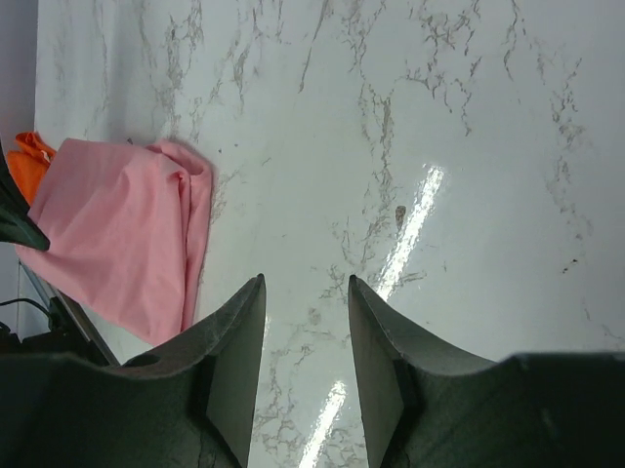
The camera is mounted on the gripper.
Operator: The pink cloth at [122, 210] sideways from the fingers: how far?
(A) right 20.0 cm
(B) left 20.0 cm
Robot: (B) left 20.0 cm
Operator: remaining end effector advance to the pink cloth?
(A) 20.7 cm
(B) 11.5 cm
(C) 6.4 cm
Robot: (A) 20.7 cm
